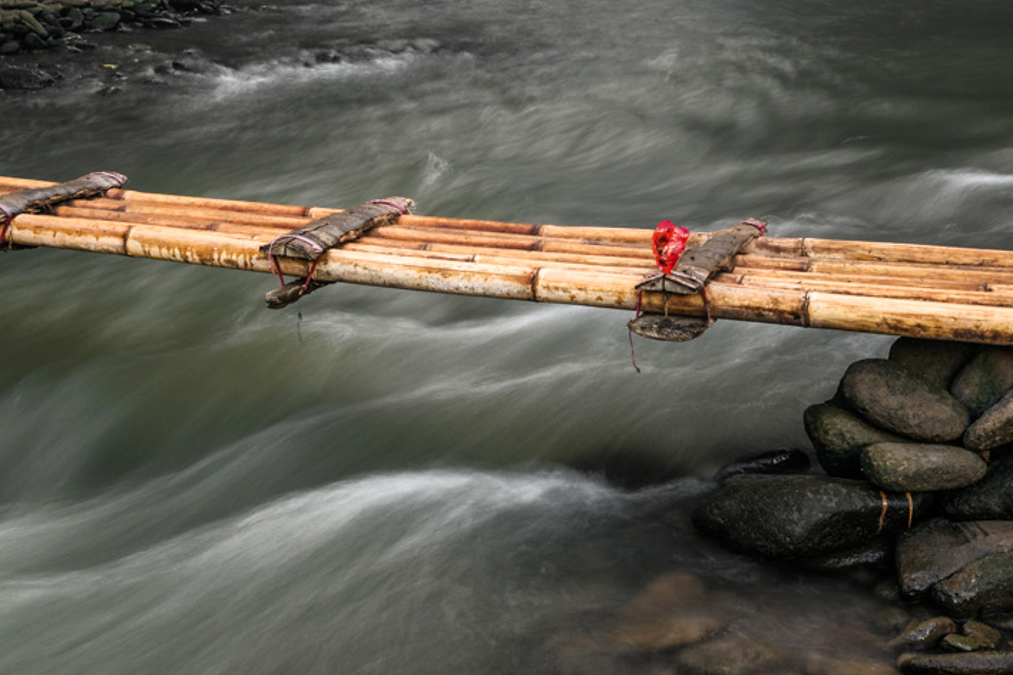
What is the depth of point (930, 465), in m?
3.830
